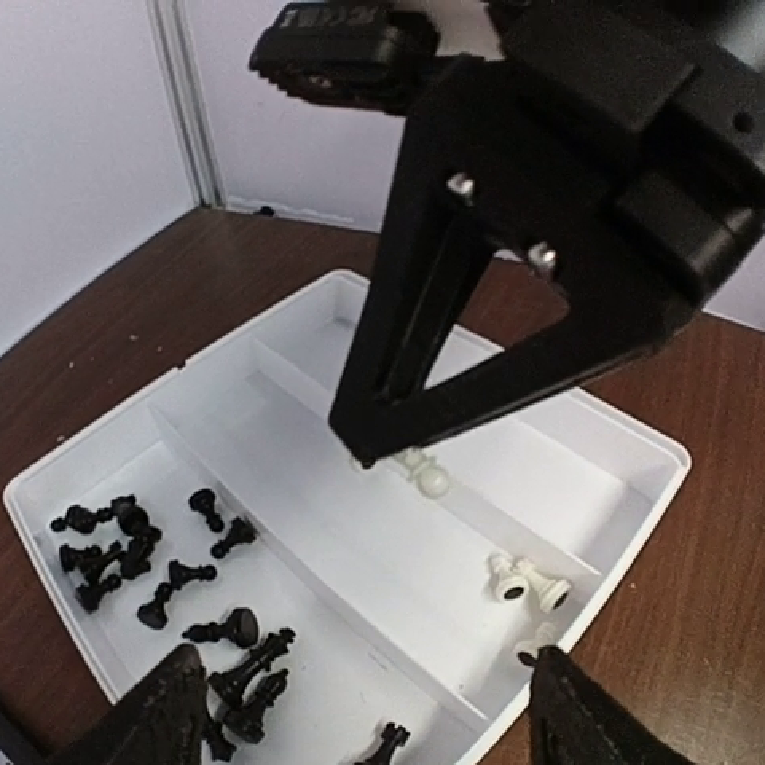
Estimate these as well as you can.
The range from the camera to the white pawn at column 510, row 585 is 9 inches.
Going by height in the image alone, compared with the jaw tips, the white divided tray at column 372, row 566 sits higher.
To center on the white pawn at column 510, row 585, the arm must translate right.
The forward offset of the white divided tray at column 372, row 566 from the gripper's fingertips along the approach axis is 5 inches.
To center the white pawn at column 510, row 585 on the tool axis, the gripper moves 3 inches right and 3 inches down.
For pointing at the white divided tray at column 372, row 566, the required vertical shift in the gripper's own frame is down.
